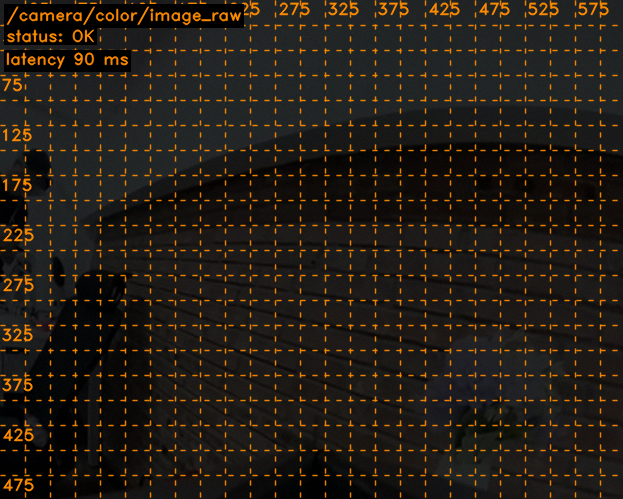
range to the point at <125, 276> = 970 mm
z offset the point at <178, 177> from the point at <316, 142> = 306 mm
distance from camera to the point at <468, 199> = 494 mm
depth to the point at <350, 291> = 564 mm
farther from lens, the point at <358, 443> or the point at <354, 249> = the point at <354, 249>
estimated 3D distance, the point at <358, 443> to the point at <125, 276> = 1017 mm
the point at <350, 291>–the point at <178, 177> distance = 725 mm
